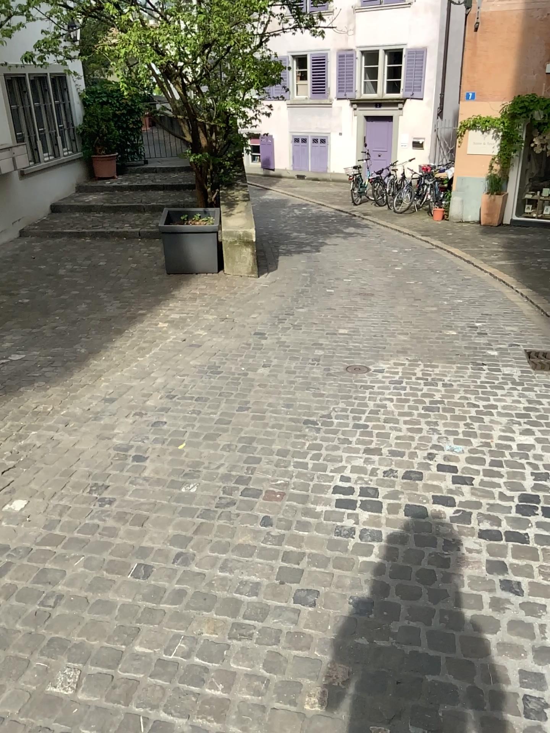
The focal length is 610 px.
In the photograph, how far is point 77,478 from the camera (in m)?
2.98

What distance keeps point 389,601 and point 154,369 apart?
268 cm

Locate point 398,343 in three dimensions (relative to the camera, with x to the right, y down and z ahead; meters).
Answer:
(0.99, -0.12, 4.85)

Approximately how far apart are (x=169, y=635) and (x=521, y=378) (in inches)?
117

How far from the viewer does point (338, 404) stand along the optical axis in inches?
148

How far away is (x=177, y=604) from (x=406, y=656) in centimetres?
80

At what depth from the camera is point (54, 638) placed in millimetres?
2025

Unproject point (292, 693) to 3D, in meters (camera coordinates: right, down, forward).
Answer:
(0.05, 0.99, 1.79)

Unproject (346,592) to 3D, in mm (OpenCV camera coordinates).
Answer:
(262, 843, 2189)

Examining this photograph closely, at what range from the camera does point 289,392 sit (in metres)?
3.95

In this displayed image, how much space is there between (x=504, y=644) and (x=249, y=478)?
4.50ft

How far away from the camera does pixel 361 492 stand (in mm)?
2803

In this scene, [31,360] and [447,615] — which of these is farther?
[31,360]

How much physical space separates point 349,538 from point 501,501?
2.40 ft

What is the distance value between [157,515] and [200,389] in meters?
1.43

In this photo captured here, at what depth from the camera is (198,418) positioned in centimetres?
361

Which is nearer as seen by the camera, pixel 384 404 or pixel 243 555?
pixel 243 555

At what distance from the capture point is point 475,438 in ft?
10.7

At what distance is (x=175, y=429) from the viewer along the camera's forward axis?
3.47m

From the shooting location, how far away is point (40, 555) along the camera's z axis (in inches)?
95.6

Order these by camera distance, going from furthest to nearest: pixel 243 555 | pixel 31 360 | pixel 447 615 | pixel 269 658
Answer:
pixel 31 360, pixel 243 555, pixel 447 615, pixel 269 658

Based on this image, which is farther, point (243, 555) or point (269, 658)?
point (243, 555)

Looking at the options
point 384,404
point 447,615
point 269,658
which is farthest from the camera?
point 384,404
